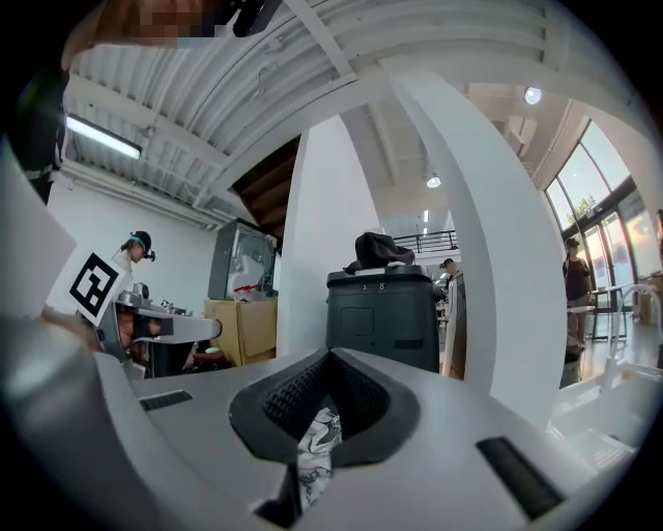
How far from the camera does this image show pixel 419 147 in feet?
13.06

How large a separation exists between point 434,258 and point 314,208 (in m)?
5.19

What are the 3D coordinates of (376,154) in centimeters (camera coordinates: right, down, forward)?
(152.6, -391.4, 452.7)

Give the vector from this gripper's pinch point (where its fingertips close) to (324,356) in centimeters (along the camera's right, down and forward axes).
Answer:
(0.2, 0.7, -0.7)

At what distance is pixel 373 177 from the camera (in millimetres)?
5215

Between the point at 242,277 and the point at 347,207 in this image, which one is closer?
the point at 242,277

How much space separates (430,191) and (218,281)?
21.427ft

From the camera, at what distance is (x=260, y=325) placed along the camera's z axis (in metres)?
0.73

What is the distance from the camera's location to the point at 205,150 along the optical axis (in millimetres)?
1247

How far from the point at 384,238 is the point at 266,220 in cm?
196.8

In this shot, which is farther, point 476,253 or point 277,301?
point 277,301

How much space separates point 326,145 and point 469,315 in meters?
1.78

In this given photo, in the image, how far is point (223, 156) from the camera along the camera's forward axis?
1.44 metres

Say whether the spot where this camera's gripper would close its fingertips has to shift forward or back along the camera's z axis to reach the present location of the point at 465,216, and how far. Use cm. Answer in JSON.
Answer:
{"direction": "forward", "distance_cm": 23.9}

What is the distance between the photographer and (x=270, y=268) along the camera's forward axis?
1712 millimetres

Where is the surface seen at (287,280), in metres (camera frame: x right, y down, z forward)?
(-0.236, 0.063, 0.812)

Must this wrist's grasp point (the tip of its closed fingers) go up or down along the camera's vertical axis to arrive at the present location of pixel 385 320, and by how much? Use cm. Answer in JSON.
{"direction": "down", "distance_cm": 16.5}

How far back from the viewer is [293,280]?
0.81 m

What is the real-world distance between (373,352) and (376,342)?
43 mm

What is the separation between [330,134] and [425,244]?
5.09 m

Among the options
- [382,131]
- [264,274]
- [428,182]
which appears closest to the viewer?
[264,274]

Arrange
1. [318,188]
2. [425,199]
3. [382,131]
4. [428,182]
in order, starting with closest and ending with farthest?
[318,188] < [382,131] < [428,182] < [425,199]

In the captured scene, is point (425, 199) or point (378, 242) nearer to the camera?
point (378, 242)

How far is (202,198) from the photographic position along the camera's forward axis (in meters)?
1.81

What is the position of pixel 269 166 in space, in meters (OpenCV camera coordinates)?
(-0.767, -1.267, 1.661)

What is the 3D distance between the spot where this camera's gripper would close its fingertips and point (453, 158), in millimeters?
536

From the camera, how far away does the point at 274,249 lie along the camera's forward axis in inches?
70.46
